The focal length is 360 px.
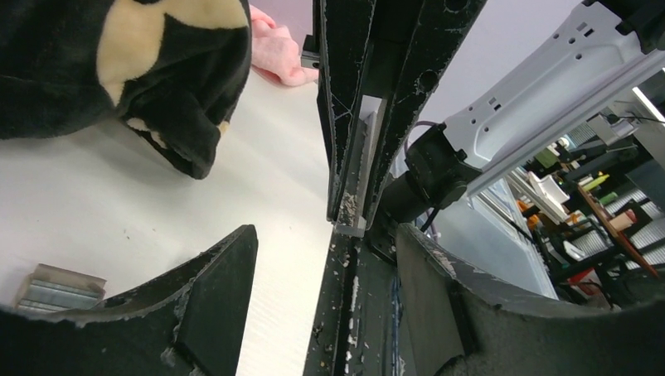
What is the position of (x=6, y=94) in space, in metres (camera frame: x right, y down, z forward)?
(-0.191, -0.055, 0.206)

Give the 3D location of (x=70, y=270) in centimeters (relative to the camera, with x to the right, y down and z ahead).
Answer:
(-16.8, 5.3, 22.7)

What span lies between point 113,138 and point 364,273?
0.957ft

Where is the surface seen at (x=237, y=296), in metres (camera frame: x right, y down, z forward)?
(-0.030, 0.035, 0.115)

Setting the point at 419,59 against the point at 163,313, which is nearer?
the point at 163,313

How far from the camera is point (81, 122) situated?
24.7cm

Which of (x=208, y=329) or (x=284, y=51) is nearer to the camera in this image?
(x=208, y=329)

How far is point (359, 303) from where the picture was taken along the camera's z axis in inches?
15.14

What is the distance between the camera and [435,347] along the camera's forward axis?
95 millimetres

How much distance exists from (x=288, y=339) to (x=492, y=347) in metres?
0.27

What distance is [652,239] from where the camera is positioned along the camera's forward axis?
364.4 centimetres

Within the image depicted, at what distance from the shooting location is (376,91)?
0.16 meters

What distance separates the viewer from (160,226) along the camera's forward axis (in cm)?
28.7

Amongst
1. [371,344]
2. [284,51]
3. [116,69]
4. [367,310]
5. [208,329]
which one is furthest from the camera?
[284,51]

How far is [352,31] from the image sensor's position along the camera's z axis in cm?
13.6

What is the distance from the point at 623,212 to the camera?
2.84 m

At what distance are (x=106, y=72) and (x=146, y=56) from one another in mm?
28

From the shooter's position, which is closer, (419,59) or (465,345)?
(465,345)

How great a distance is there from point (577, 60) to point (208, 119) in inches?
14.18

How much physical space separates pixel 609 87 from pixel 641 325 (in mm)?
826

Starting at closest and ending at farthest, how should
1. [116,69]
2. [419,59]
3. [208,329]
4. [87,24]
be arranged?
[208,329], [419,59], [87,24], [116,69]

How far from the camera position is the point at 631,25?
324mm

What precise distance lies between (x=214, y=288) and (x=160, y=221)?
0.23 metres
